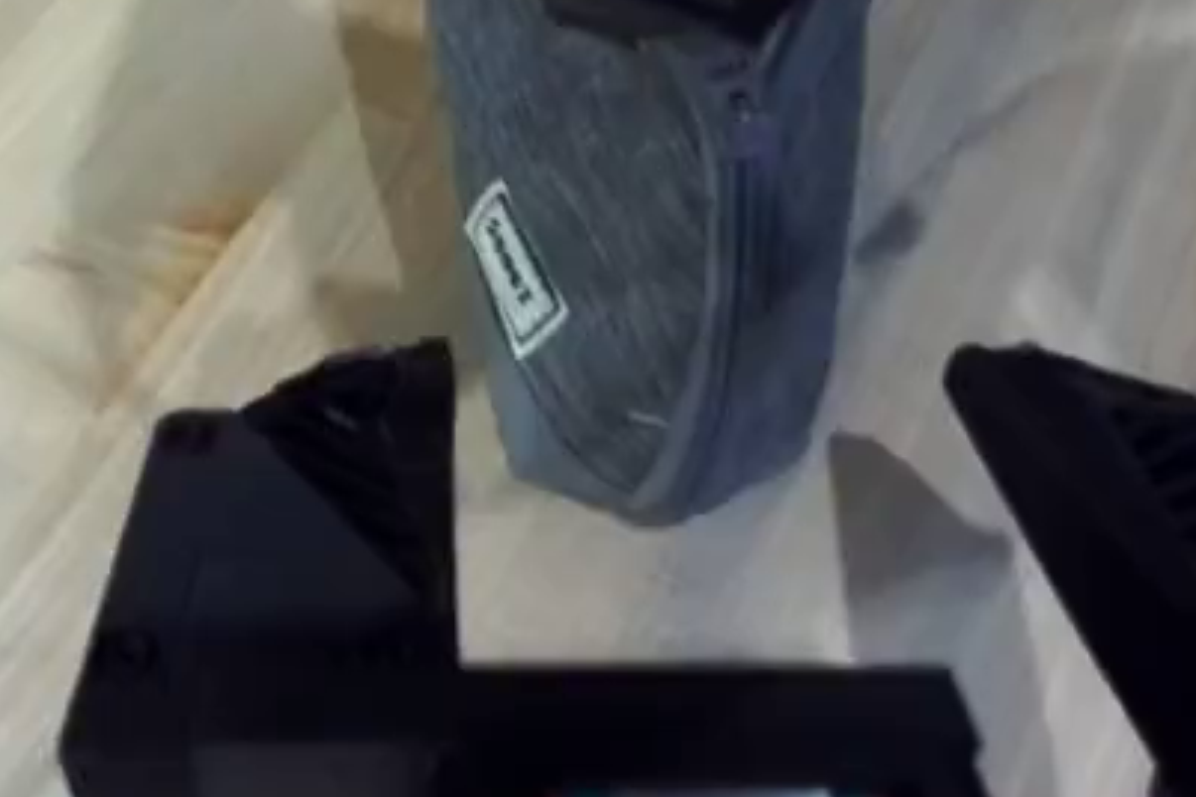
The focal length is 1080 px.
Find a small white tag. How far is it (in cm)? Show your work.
Position in the image: (531, 304)
Endpoints: (486, 192), (544, 339)
Span in the image = √((544 − 486)² + (339 − 192)²) = 158 px
True span ≈ 3.8 cm
Depth = focal length × true span ÷ span in the image = 1080 × 3.8 ÷ 158 = 26.0 cm
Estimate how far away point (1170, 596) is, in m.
0.152
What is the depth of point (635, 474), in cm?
23.5
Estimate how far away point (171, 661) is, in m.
0.127
